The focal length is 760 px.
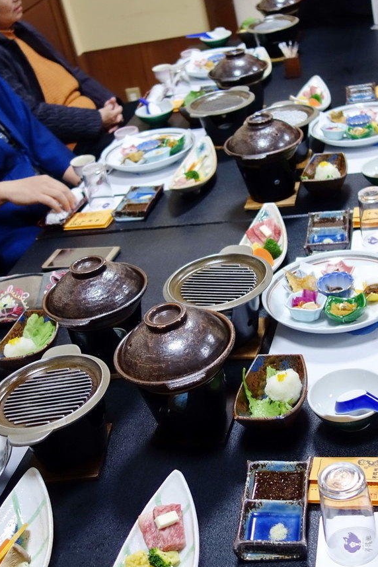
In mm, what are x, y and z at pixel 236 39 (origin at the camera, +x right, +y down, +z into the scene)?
(233, -1191, 3639)

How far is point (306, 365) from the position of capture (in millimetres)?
1501

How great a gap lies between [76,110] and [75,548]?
240 centimetres

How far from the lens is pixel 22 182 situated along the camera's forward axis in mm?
2391

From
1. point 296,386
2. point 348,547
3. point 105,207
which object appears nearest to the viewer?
point 348,547

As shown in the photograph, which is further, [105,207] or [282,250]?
[105,207]

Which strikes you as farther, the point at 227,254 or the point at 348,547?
the point at 227,254

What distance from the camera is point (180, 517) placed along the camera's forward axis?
1204 millimetres

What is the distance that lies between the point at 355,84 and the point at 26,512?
199 cm

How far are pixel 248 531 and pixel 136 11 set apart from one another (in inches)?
179

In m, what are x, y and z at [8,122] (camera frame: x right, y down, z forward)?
(-0.65, -0.58, 2.77)

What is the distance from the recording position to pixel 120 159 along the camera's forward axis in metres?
2.65

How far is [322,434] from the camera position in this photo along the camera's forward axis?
1.34 metres

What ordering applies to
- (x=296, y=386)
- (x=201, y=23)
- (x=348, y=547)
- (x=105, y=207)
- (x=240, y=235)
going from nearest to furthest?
1. (x=348, y=547)
2. (x=296, y=386)
3. (x=240, y=235)
4. (x=105, y=207)
5. (x=201, y=23)

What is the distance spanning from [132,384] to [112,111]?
231 cm

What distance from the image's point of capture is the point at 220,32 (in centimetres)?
360

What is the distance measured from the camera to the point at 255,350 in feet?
5.18

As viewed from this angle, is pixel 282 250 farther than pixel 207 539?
Yes

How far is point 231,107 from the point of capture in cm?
247

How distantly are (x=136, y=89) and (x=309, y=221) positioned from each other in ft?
12.3

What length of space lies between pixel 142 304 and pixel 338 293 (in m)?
0.48

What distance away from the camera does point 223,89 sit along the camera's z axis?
8.71ft

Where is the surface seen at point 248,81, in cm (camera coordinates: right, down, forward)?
(21, -71, 264)
